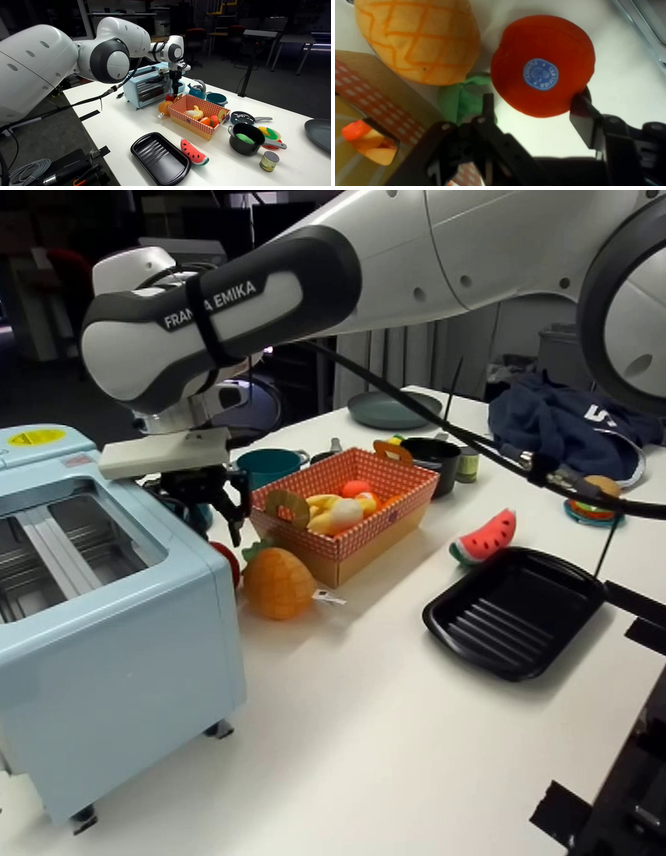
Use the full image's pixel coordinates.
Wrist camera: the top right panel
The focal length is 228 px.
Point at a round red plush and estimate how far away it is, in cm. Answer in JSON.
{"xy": [544, 67], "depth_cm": 15.7}
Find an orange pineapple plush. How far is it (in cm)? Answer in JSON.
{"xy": [416, 23], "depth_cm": 14.7}
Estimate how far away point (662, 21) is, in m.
0.14
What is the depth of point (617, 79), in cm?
21.7
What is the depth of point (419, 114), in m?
0.20
